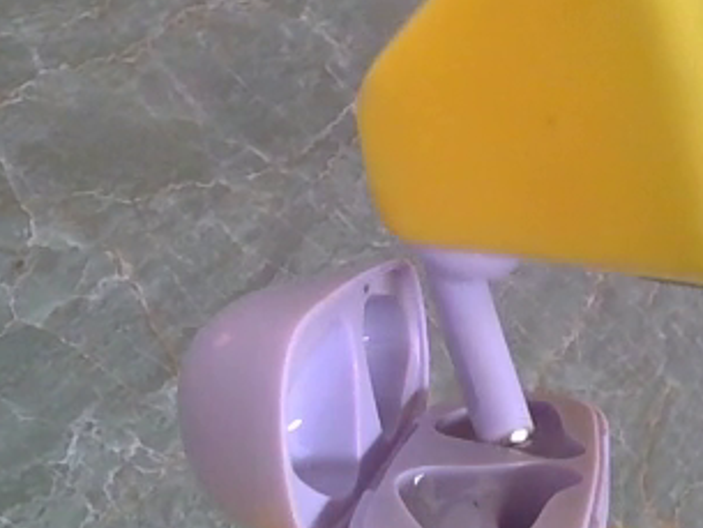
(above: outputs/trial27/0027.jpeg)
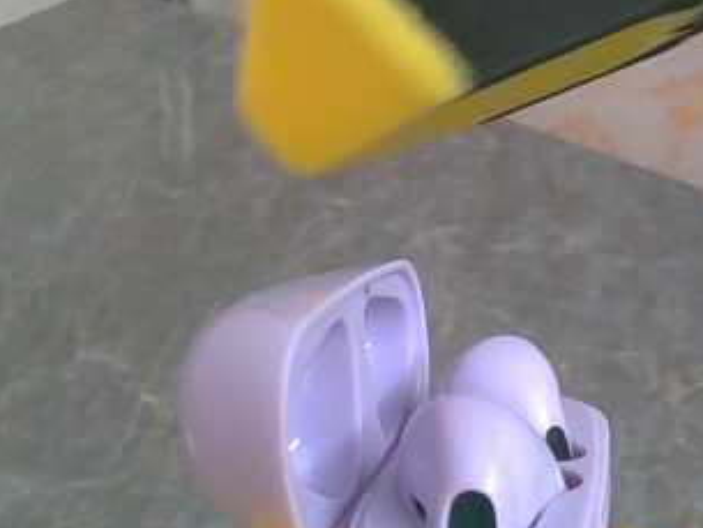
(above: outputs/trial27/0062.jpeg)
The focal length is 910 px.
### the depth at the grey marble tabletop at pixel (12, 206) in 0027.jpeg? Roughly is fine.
255 millimeters.

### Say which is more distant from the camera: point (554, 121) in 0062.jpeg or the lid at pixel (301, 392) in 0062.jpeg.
Point (554, 121) in 0062.jpeg.

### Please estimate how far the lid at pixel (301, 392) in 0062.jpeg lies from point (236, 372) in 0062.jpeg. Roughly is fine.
6 millimeters.

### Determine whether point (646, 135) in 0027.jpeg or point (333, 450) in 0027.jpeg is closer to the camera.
Point (646, 135) in 0027.jpeg.

